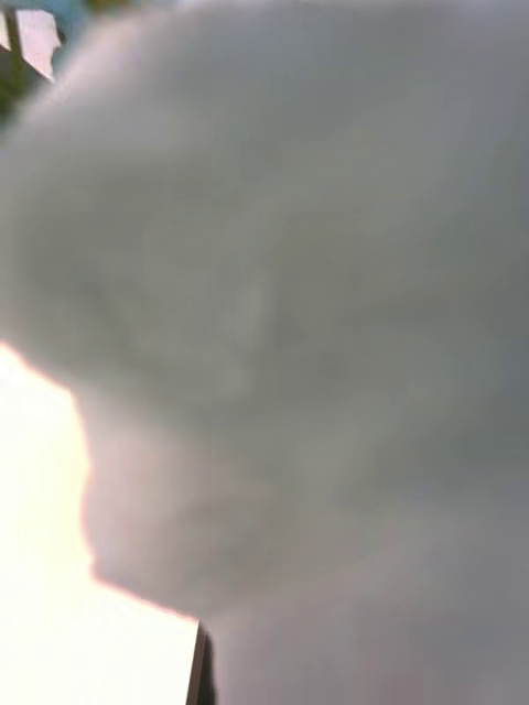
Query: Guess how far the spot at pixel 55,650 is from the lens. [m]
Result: The camera is 0.242 m from the spot at pixel 55,650.
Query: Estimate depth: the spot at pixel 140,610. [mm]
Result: Roughly 237 mm from the viewpoint.
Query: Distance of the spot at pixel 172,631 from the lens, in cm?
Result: About 23.7 cm from the camera.
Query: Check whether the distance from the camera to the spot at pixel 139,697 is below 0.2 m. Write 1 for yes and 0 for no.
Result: 0
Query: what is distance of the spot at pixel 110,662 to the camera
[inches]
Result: Approximately 9.5 in.
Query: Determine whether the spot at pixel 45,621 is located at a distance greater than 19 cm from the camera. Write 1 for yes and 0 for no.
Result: 1
